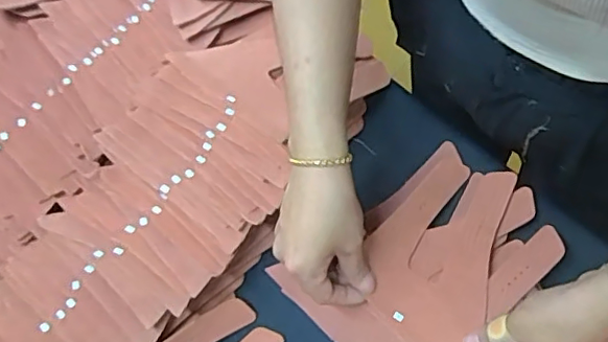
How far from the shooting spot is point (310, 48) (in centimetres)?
41.9

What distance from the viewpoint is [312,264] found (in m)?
0.439

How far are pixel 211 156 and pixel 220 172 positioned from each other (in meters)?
0.017

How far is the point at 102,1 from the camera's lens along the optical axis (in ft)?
2.109

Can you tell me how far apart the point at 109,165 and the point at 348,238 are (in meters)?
0.248

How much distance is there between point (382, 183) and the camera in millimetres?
536

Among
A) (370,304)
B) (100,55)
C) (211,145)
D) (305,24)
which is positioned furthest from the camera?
(100,55)

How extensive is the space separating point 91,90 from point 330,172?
0.281 meters

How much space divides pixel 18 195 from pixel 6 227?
30mm

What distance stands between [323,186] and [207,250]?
0.131 m

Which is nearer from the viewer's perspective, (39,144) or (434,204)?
(434,204)

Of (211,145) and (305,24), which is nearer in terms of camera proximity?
(305,24)

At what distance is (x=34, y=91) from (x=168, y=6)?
0.476 ft

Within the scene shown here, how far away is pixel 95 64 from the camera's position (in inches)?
23.79

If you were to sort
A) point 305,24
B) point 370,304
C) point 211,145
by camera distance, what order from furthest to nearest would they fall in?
1. point 211,145
2. point 370,304
3. point 305,24

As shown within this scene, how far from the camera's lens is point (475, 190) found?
505mm

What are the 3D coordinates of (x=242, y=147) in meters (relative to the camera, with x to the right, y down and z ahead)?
(-0.048, -0.019, 0.525)

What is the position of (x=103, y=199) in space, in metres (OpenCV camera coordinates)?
(-0.167, 0.026, 0.549)

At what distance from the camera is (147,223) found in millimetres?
525

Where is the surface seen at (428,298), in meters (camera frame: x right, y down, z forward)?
(0.106, 0.107, 0.476)

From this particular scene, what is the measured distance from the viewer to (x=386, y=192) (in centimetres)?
53.3

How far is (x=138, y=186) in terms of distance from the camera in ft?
1.778

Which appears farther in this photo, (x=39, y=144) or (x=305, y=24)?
(x=39, y=144)
